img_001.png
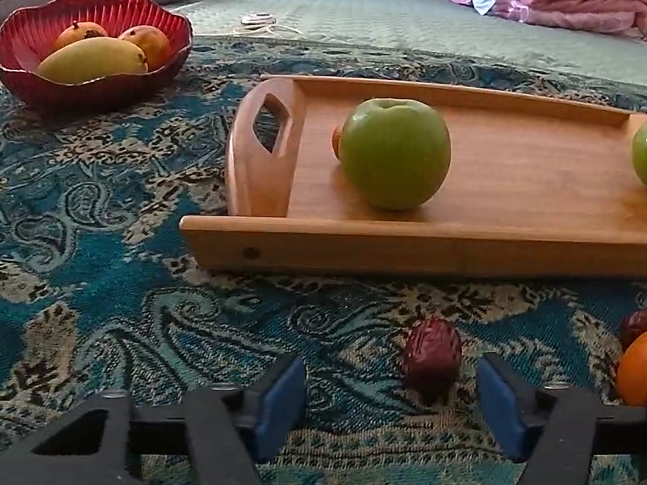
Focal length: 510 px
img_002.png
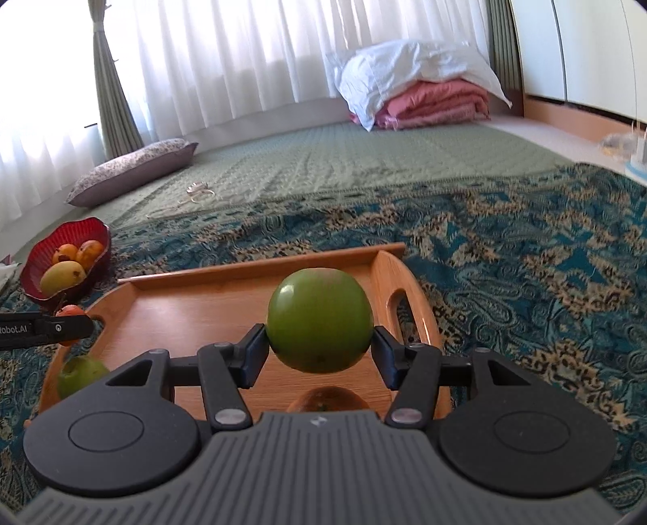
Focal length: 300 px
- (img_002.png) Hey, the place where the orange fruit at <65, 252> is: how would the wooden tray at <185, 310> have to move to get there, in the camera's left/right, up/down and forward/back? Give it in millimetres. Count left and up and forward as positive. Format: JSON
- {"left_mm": 333, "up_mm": 69, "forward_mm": 113}
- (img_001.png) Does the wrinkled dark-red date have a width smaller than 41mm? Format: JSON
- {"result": true}
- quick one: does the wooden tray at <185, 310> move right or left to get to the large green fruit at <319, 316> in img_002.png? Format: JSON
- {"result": "right"}
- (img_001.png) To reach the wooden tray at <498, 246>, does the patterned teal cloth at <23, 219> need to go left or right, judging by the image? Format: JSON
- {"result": "right"}
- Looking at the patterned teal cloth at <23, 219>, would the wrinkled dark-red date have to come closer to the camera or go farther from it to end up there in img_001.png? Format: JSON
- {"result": "farther"}
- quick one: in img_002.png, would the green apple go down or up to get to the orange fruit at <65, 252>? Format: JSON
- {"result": "up"}
